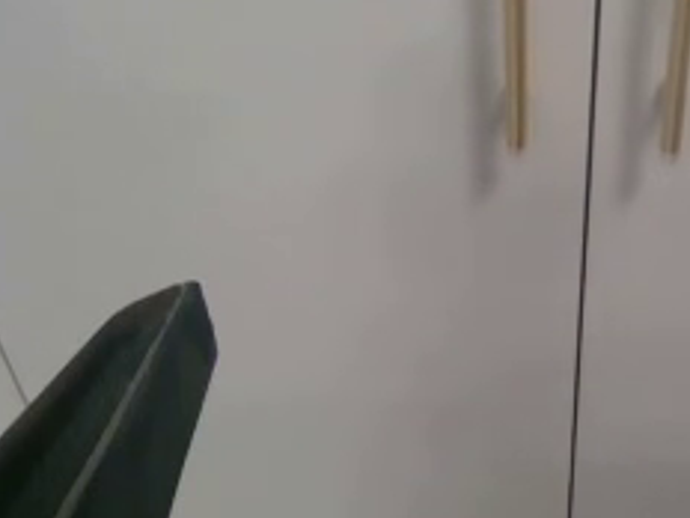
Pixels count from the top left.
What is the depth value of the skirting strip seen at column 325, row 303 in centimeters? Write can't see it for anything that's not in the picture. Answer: can't see it
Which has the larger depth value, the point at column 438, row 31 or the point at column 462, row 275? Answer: The point at column 462, row 275.
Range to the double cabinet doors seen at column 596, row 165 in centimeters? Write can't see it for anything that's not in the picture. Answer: 44.7 cm.
